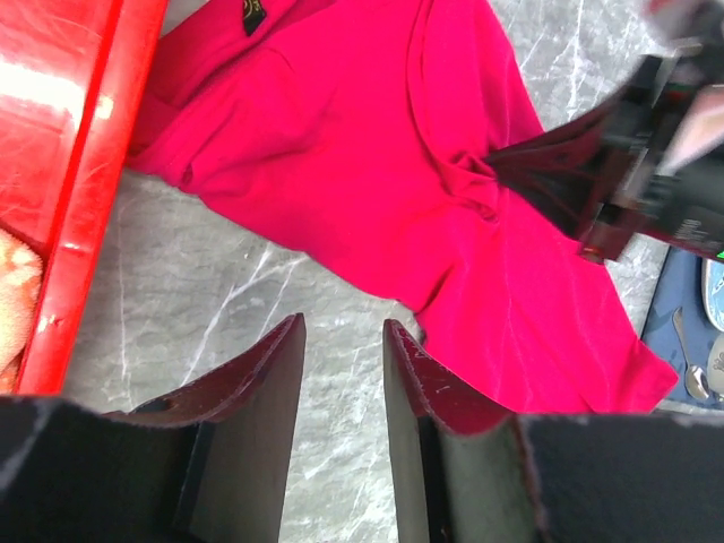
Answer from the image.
the point at (187, 281) to the point at (419, 132) straight line (centimeters) = 16.8
closer: the point at (365, 74) or the point at (600, 171) = point at (600, 171)
distance camera to the point at (419, 132) (centimeters) = 28.2
estimated depth of the point at (187, 281) (centimeters) = 24.9
the point at (365, 74) distance from the point at (701, 332) (centimeters) = 54.3
real distance the point at (448, 60) to the point at (600, 171) (centimeters) = 12.4
more distant: the point at (448, 60) or the point at (701, 332) = point at (701, 332)
the point at (594, 275) distance from viewpoint (centimeters) = 41.8
